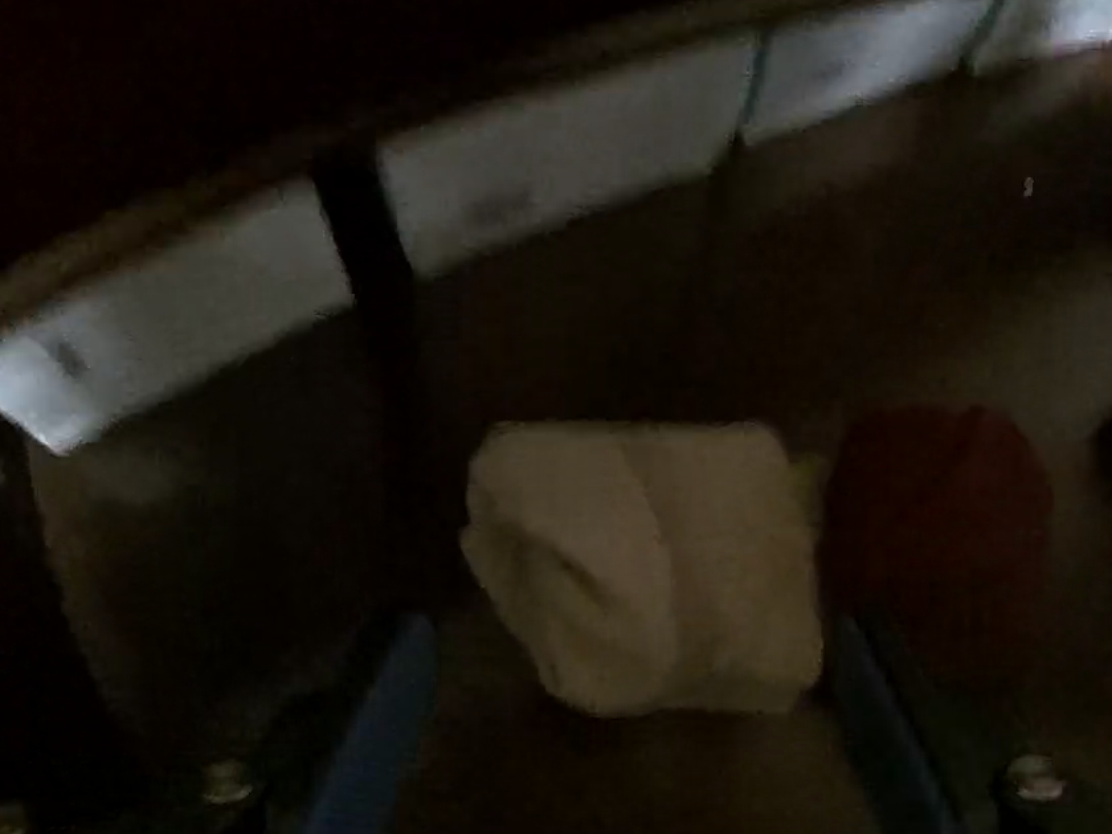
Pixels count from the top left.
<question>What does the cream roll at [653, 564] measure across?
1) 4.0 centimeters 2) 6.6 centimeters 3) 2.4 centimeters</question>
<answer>2)</answer>
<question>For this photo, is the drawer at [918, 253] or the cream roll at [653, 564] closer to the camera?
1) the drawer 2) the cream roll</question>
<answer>2)</answer>
